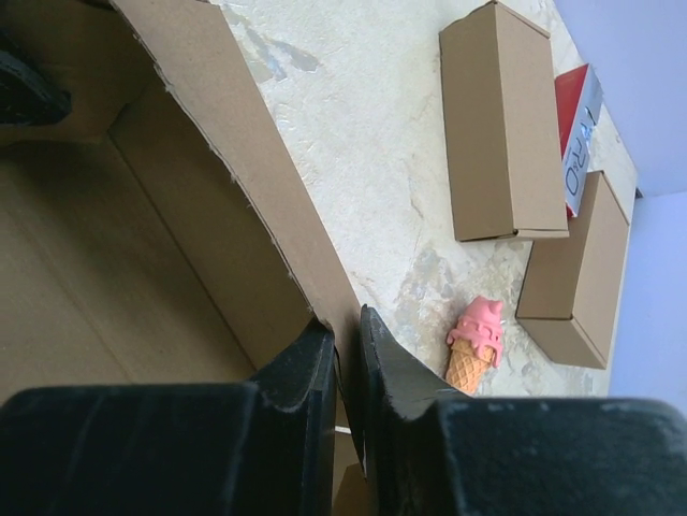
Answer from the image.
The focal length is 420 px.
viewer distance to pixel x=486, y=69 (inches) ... 12.7
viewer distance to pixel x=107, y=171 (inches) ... 7.1
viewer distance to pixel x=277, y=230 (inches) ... 4.8
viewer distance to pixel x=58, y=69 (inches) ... 4.8
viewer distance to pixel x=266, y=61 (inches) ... 9.6
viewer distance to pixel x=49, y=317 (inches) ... 6.5
